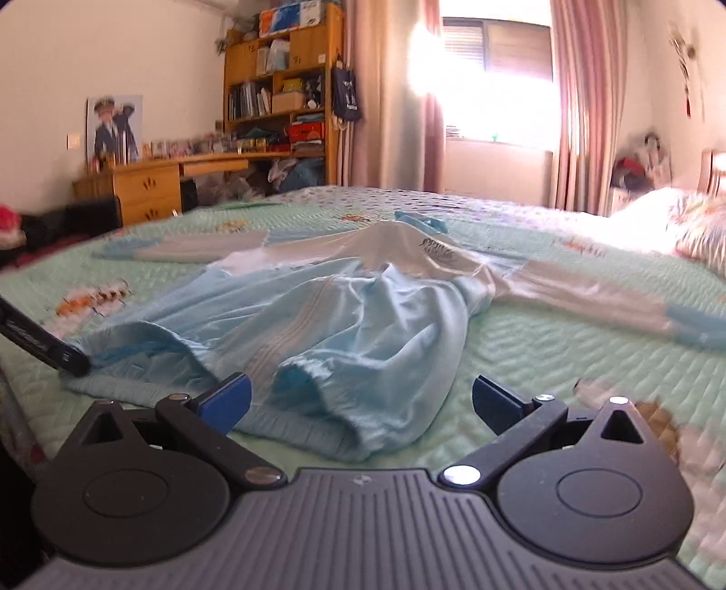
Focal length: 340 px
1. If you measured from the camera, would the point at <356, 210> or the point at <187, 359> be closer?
the point at <187, 359>
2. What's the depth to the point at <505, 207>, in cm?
about 131 cm
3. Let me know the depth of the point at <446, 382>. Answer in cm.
about 21 cm
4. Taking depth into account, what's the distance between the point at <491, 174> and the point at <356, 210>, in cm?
about 168 cm
